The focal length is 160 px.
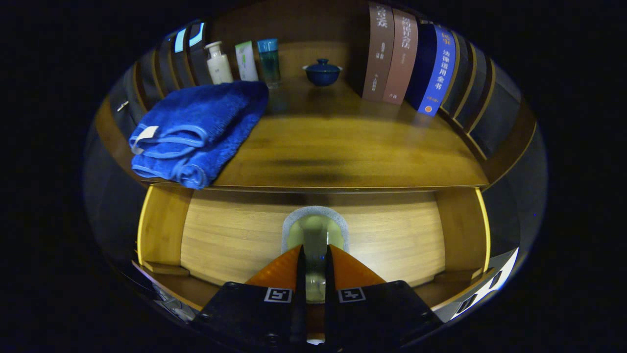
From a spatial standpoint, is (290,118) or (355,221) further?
(355,221)

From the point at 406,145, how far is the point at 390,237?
0.521 ft

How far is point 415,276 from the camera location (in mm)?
181

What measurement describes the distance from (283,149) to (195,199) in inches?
9.41

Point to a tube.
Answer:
(246, 61)

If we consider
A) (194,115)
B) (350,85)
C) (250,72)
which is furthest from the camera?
(350,85)

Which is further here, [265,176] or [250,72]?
[250,72]

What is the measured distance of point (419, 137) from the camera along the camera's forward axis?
178mm

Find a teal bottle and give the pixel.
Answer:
(269,61)

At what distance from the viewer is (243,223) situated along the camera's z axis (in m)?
0.232

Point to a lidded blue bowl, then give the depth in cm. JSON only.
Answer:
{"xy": [322, 72], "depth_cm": 21.5}

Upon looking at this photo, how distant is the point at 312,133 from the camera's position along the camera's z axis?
17.7cm

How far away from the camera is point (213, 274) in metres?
0.181

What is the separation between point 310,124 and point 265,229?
0.603 ft

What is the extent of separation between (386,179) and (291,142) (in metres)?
0.106

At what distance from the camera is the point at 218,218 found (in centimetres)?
23.4

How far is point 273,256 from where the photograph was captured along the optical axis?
0.207 meters

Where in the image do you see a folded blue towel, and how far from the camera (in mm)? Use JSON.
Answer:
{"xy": [195, 130], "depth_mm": 107}

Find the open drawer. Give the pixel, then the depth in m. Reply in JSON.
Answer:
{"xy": [230, 240], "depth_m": 0.216}

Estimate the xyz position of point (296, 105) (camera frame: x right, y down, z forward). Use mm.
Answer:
(-32, -137, 218)

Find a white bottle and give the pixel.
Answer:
(219, 63)

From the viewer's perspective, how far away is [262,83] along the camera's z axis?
17.1 centimetres

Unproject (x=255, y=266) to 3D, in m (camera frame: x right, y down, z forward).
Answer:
(-0.092, 0.144, 0.197)
